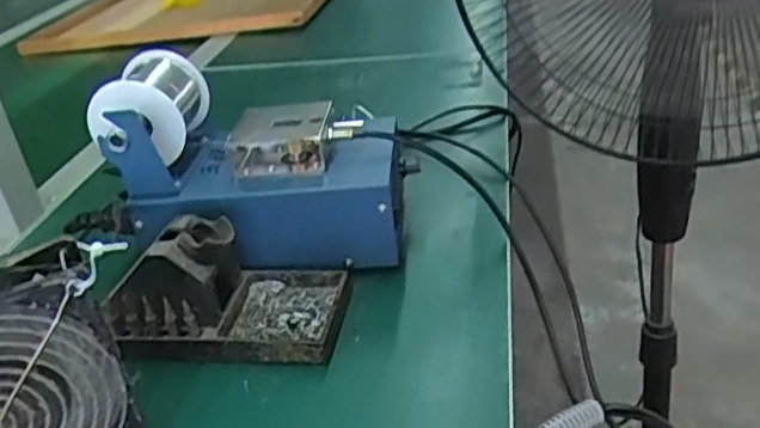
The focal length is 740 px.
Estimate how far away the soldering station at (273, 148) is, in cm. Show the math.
Endpoints: (88, 103), (418, 169)
Actual span ≈ 24.3 cm
Span in pixels = √((418 − 88)² + (169 − 103)²) = 337 px
Distance = focal length × actual span / span in pixels = 740 × 24.3 / 337 = 53.4 cm
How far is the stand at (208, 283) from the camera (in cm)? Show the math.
Endpoints: (115, 289), (349, 300)
Actual span ≈ 14.5 cm
Span in pixels = √((349 − 115)² + (300 − 289)²) = 234 px
Distance = focal length × actual span / span in pixels = 740 × 14.5 / 234 = 45.9 cm
